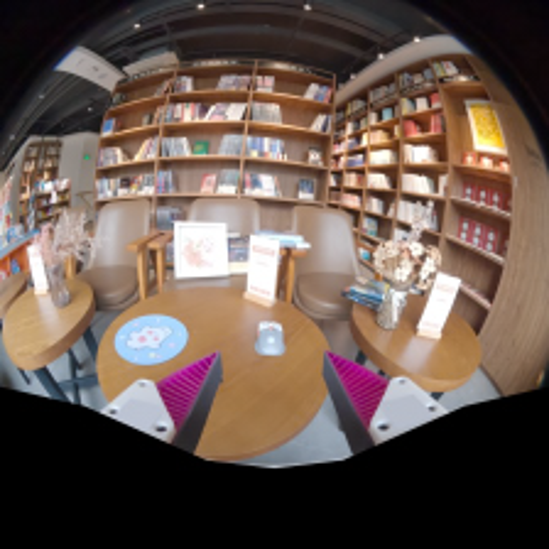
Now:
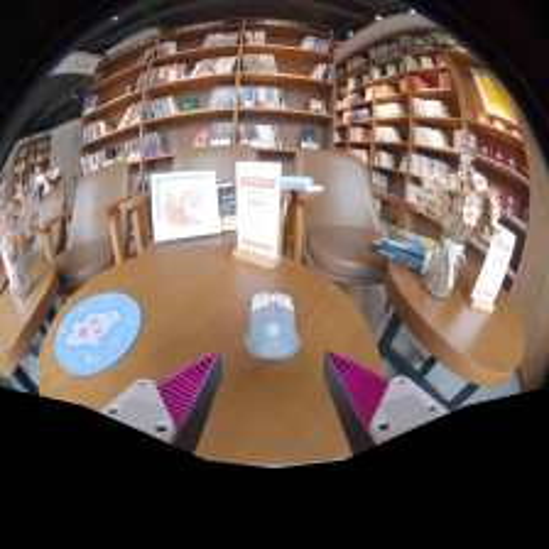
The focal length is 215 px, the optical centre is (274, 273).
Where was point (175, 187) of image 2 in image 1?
[193, 234]
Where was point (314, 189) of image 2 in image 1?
[304, 247]
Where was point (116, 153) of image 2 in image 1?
[130, 183]
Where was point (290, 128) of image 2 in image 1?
[289, 178]
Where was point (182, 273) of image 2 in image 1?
[210, 306]
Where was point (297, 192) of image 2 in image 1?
[290, 248]
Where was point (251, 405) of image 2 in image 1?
[258, 377]
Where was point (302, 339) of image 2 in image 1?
[287, 347]
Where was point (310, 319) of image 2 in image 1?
[292, 338]
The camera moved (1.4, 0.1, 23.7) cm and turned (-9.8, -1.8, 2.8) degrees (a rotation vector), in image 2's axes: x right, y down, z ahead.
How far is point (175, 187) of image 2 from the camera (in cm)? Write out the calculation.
Same point in image 1: (193, 234)
Lens distortion: too large to triangulate
Depth ~ 77.3 cm
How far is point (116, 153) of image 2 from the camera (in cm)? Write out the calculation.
Same point in image 1: (130, 183)
Lens distortion: too large to triangulate
Depth ~ 141.4 cm
